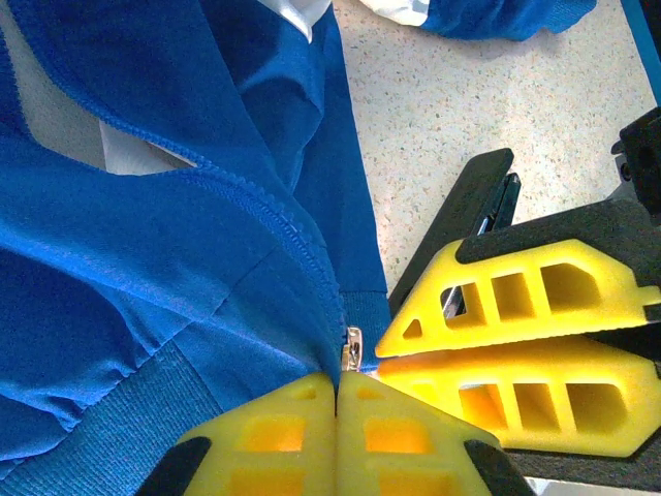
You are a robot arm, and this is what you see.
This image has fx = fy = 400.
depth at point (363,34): 27.8 centimeters
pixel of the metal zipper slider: (351,350)
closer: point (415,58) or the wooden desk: No wooden desk visible
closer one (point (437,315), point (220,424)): Point (220,424)
